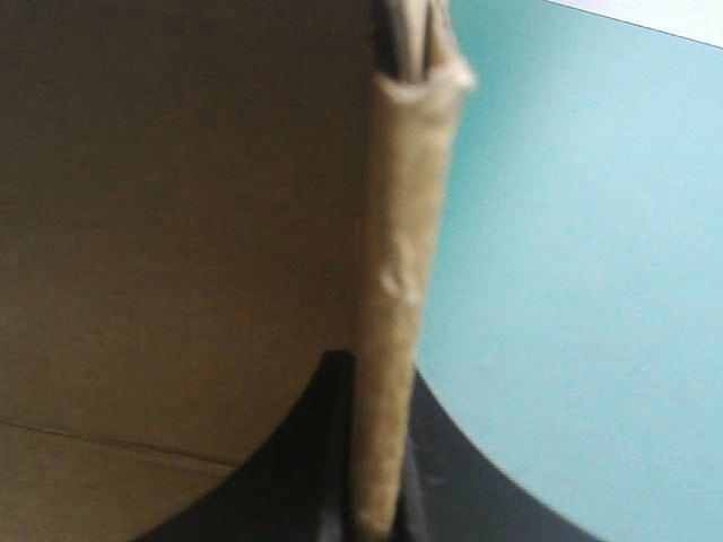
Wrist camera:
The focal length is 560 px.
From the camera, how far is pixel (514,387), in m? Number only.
0.247
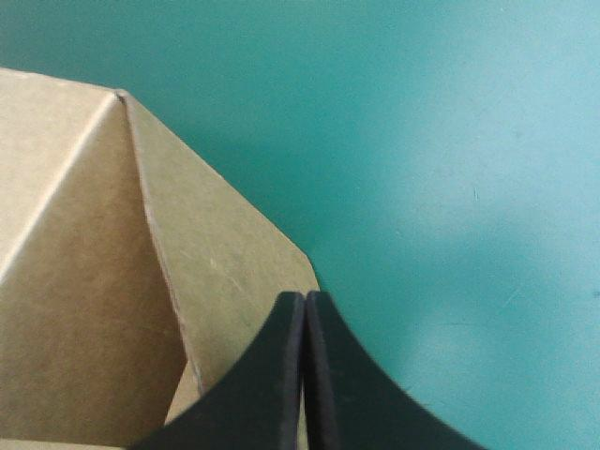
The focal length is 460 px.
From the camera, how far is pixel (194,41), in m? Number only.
0.326
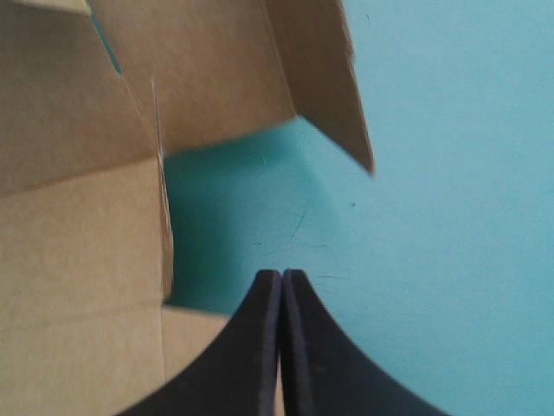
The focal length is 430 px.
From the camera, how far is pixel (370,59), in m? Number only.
0.349
